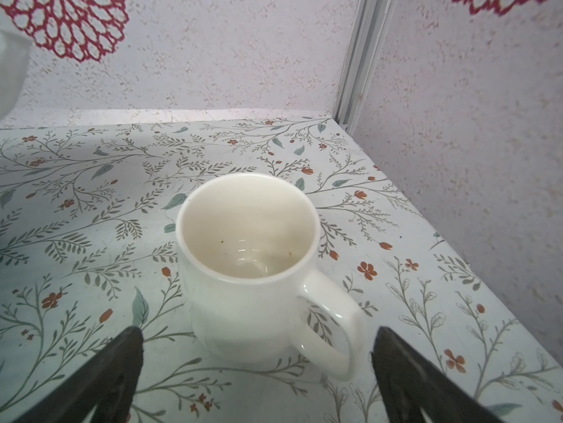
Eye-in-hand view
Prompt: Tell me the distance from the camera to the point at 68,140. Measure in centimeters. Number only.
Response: 32.5

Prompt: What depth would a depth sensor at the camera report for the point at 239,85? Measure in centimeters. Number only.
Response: 43.4

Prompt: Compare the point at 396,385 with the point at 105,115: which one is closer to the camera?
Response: point at 396,385

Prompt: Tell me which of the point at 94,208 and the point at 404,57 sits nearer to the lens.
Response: point at 94,208

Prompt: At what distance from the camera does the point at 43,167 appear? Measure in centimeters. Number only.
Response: 27.8

